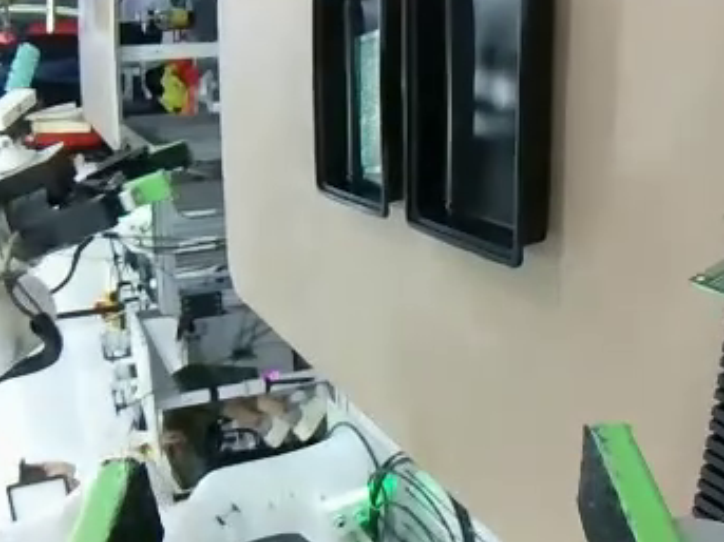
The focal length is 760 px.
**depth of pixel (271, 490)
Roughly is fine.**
Around 103 centimetres.

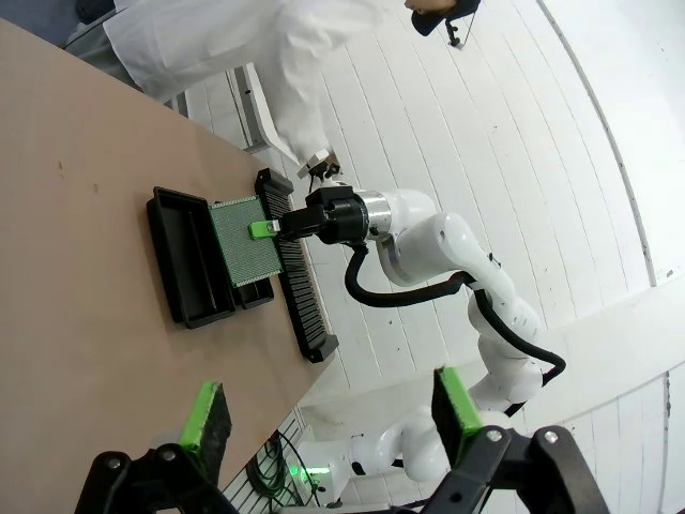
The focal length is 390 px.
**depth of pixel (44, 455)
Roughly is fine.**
Around 22 centimetres.

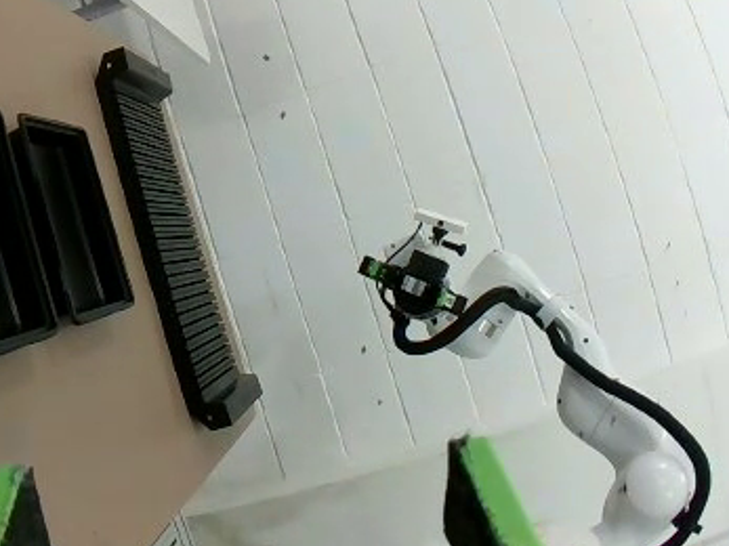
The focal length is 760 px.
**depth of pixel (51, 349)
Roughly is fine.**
Around 60 centimetres.

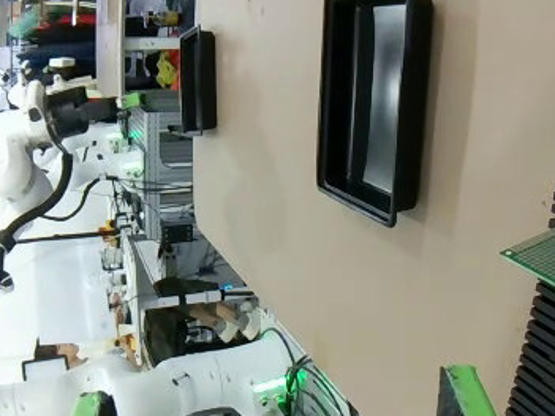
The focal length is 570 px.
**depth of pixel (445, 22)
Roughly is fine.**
Around 40 centimetres.

